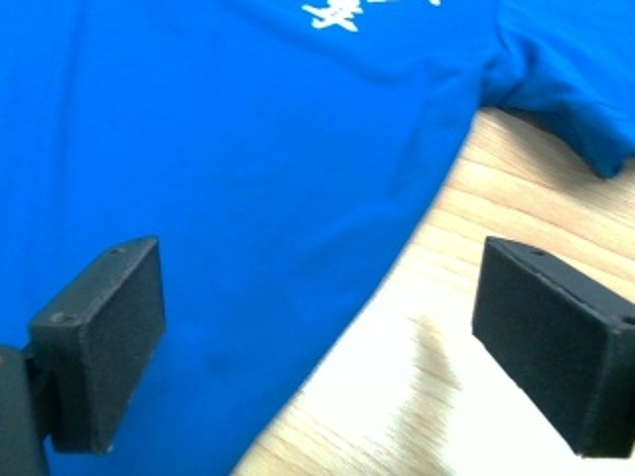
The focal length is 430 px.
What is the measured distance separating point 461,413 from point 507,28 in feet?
0.507

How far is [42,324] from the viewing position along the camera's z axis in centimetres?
6.0

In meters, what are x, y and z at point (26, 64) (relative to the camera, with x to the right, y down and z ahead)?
(-0.117, -0.070, 0.162)

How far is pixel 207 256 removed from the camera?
0.432ft

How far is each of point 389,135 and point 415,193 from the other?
0.080 feet

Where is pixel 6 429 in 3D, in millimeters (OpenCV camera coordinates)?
(-36, 22, 46)

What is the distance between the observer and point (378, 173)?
0.148 m

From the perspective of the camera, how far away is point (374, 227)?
13.9 cm

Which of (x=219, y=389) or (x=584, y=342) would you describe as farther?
(x=219, y=389)

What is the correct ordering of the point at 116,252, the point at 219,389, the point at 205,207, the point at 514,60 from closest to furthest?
the point at 116,252 < the point at 219,389 < the point at 205,207 < the point at 514,60

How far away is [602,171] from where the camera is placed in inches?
5.86

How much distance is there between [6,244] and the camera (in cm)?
12.8

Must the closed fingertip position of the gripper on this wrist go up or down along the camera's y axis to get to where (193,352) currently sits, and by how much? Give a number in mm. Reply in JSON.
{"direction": "down", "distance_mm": 24}

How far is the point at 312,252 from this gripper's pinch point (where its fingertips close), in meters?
0.021

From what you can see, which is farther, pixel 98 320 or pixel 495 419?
pixel 495 419

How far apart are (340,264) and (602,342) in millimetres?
74

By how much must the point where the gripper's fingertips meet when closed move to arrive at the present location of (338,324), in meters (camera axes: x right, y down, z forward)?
(0.007, 0.016, 0.012)

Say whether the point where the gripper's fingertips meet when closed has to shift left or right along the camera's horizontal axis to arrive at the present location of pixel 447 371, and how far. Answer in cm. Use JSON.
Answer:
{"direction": "right", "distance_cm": 3.7}

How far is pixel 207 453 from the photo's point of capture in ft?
0.353

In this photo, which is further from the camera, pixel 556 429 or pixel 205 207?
pixel 205 207

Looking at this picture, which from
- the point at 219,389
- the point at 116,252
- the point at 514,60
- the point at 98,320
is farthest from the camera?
the point at 514,60

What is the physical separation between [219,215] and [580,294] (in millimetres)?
100

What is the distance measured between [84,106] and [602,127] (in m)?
0.177

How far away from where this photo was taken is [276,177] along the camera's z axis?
145 mm

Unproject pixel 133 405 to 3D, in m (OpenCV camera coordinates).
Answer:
(-0.050, 0.045, 0.112)

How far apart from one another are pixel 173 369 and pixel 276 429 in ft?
0.107

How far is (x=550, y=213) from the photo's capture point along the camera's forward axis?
14.7 centimetres
